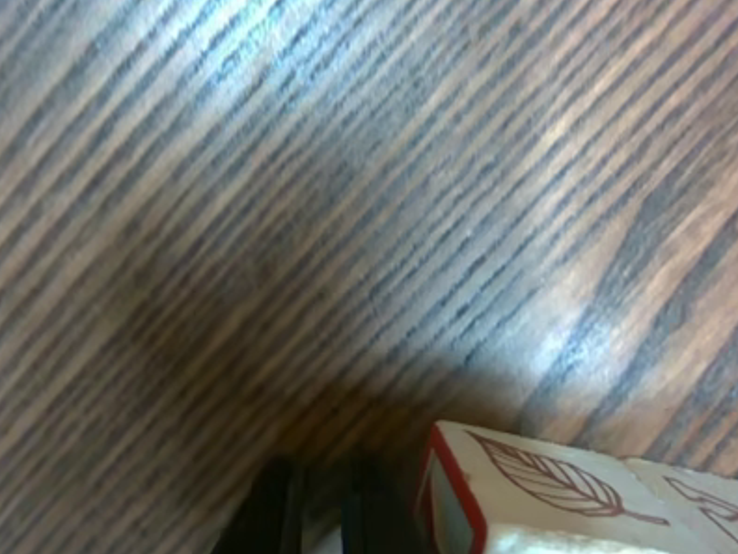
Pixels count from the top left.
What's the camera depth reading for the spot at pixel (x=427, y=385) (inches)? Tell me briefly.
The spot at pixel (x=427, y=385) appears at a camera distance of 3.8 in.
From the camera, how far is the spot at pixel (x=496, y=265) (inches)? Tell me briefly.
Along the camera's viewing axis, the spot at pixel (x=496, y=265) is 3.7 in out.
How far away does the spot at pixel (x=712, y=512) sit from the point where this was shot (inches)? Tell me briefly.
The spot at pixel (x=712, y=512) has a depth from the camera of 3.5 in.
